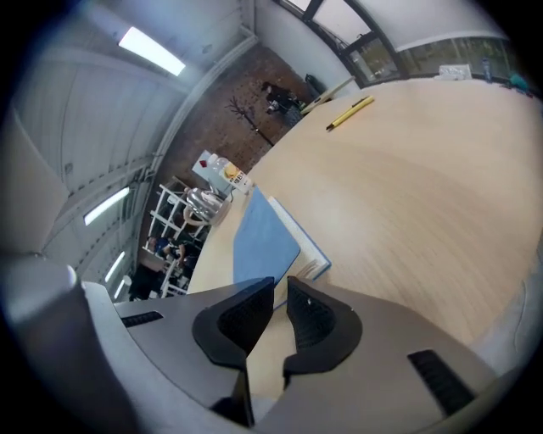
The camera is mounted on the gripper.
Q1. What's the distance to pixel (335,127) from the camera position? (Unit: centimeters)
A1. 29.0 cm.

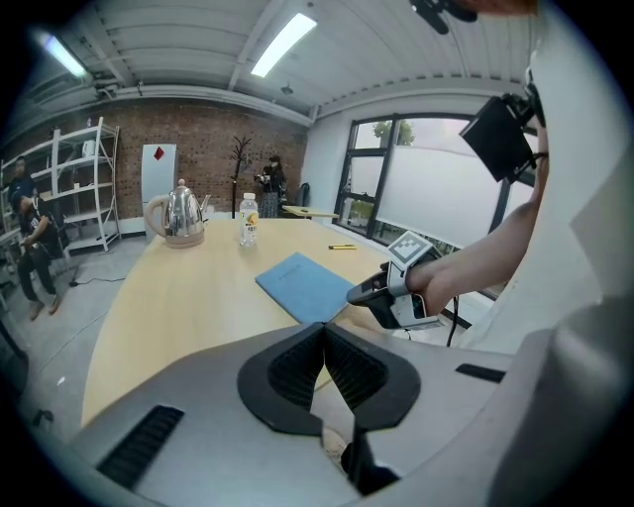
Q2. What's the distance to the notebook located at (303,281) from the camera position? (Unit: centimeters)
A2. 35.3 cm.

